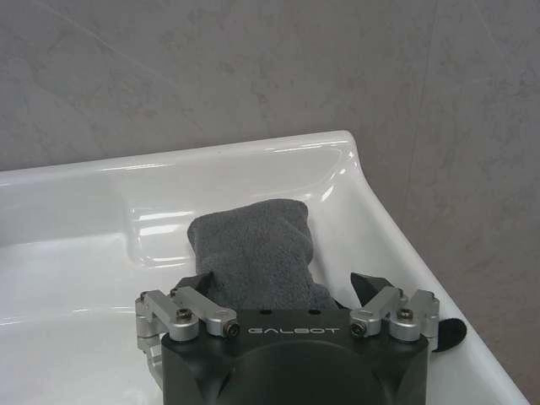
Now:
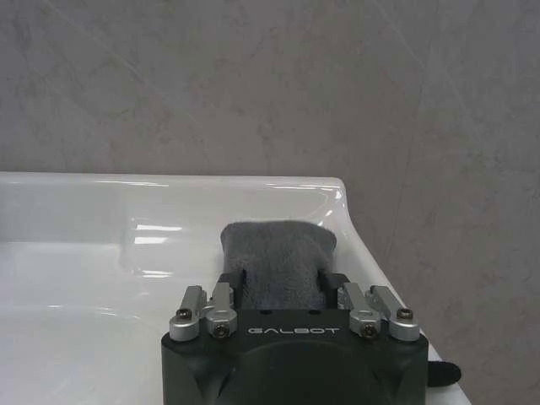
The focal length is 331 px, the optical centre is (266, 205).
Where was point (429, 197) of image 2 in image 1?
[446, 135]
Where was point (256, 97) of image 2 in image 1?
[243, 50]
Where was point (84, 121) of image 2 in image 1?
[56, 106]
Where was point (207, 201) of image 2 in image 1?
[207, 176]
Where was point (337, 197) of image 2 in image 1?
[350, 154]
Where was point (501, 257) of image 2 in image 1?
[523, 188]
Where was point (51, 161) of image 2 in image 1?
[32, 155]
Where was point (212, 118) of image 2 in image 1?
[197, 82]
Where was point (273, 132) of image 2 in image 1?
[269, 88]
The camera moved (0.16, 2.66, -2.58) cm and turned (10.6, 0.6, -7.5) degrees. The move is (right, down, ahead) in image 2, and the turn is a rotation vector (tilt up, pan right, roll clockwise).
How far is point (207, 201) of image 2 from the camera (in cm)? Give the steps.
Same point in image 1: (207, 176)
Lens distortion: small
With the camera's turn undone = (207, 176) rotated by (-10.6, -0.6, 7.5) degrees = (204, 230)
Parallax in y = 230 − 201 = 29 px
Pixels from centre = 230 − 205 = 25 px
Depth = (focal length × move down − pixels from centre × move ahead) ÷ parallax = (331 × 2.66 − 25 × (-2.58)) ÷ 29 = (880.46 − (-64.5)) ÷ 29 = 944.96 ÷ 29 = 32.6 cm
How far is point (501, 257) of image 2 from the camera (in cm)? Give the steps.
Same point in image 1: (523, 188)
Lens distortion: small
With the camera's turn undone = (523, 188) rotated by (-10.6, -0.6, 7.5) degrees = (518, 283)
Parallax in y = 283 − 257 = 26 px
Pixels from centre = 283 − 205 = 78 px
Depth = (focal length × move down − pixels from centre × move ahead) ÷ parallax = (331 × 2.66 − 78 × (-2.58)) ÷ 26 = (880.46 − (-201.24)) ÷ 26 = 1081.7 ÷ 26 = 41.6 cm
